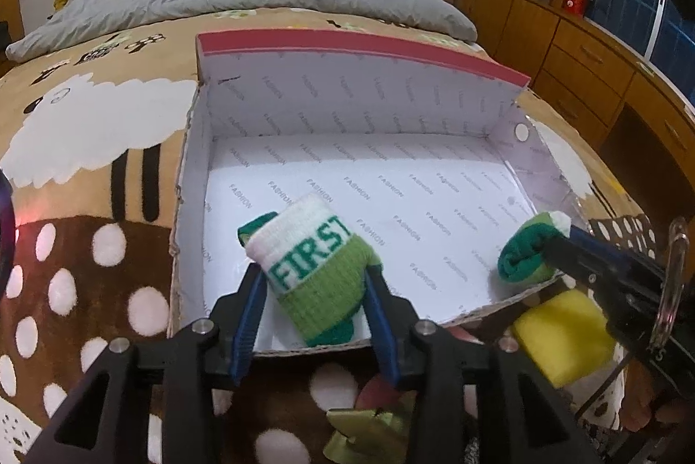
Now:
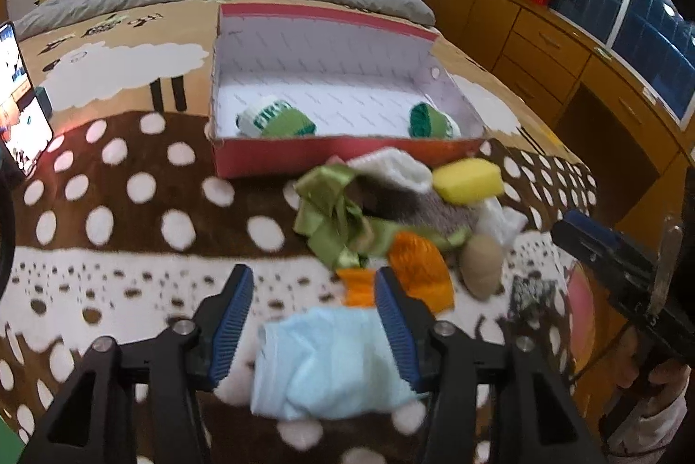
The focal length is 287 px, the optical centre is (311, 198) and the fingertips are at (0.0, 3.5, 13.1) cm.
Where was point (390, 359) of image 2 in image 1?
out of view
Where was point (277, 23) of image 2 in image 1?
[295, 60]
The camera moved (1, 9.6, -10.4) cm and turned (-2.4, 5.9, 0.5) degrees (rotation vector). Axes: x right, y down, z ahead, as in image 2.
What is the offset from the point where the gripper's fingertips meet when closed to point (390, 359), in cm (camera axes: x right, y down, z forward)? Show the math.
Same point in image 1: out of view, so can't triangulate
Depth ≈ 13.3 cm
Right of the camera ≈ 4.3 cm
Down from the camera ≈ 8.7 cm
From the fingertips = (right, down, depth) - fingertips = (4.3, 8.7, 13.3) - (0.0, 3.5, 13.1) = (4.3, 5.2, 0.2) cm
Between the fingers? no
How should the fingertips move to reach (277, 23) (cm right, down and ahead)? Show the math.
Same point in image 1: (295, 60)
Lens distortion: too large to triangulate
Depth ≈ 27.0 cm
Right of the camera ≈ -3.7 cm
Down from the camera ≈ -19.2 cm
From the fingertips = (right, down, depth) - fingertips = (-3.7, -19.2, 27.0) - (0.0, 3.5, 13.1) = (-3.7, -22.7, 13.9) cm
Between the fingers? no
